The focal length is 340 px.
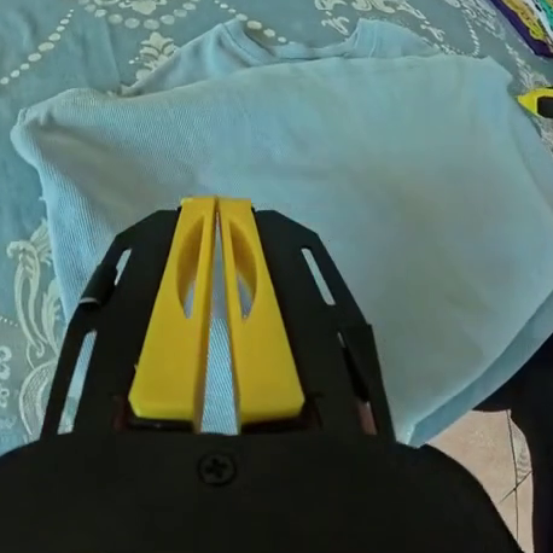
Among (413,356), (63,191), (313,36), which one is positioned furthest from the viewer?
(313,36)

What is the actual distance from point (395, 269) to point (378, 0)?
574mm

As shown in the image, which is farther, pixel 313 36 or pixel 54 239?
pixel 313 36

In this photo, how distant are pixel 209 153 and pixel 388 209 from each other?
20.4 cm

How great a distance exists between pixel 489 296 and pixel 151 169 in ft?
1.31

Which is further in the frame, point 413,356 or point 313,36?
point 313,36

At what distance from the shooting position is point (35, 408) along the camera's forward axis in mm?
237

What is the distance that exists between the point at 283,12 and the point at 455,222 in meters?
0.41

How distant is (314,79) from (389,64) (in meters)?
0.16

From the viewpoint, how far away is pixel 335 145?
373mm

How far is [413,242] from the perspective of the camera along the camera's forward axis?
36.1 cm

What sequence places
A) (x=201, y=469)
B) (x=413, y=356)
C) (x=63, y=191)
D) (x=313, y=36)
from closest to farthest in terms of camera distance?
(x=201, y=469) < (x=63, y=191) < (x=413, y=356) < (x=313, y=36)

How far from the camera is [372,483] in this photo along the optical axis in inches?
2.15

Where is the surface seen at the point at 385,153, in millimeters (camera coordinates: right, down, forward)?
(140, -145, 393)

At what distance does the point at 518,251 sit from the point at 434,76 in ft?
1.05

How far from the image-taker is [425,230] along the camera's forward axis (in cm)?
37.2

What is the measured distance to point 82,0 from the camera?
0.34 metres

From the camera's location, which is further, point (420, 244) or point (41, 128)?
point (420, 244)

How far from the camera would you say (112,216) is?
9.74 inches

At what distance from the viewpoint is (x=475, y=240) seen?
0.39m

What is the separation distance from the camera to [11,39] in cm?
29.0

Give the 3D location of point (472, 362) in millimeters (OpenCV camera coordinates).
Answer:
(210, 98, 334)

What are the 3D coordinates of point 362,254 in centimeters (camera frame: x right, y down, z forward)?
(8.7, -2.1, 34.0)
